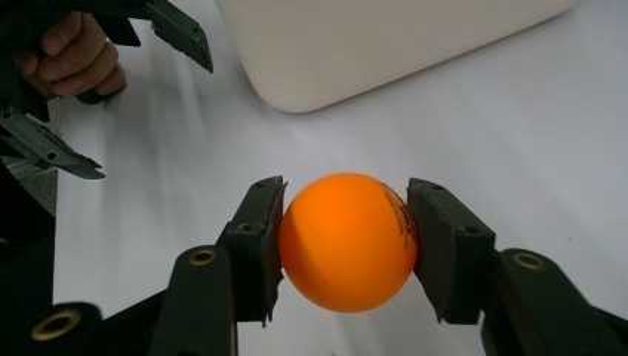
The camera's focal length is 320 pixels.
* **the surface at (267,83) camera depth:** 18.8 cm
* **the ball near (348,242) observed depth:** 6.7 cm
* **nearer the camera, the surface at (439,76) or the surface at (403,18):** the surface at (403,18)
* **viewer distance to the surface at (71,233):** 20.0 cm
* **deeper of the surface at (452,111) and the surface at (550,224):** the surface at (452,111)
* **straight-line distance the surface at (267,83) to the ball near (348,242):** 14.3 cm
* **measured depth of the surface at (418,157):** 19.1 cm
